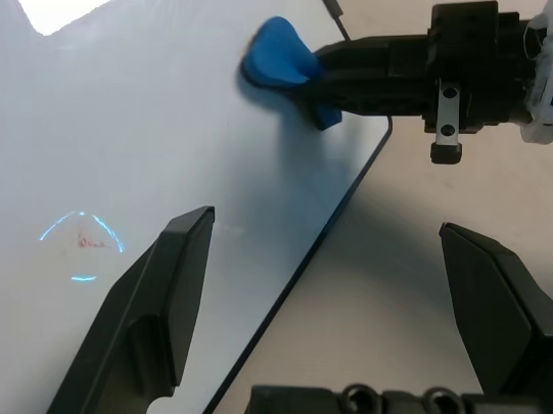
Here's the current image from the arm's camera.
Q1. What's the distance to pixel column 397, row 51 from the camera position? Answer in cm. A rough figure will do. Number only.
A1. 23

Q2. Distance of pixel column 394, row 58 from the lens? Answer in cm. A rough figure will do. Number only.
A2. 23

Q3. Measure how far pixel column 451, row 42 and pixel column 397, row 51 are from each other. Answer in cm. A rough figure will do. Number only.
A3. 3

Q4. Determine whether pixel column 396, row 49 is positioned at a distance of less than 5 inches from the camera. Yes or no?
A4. No.

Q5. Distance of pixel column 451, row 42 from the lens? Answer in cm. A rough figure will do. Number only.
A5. 20

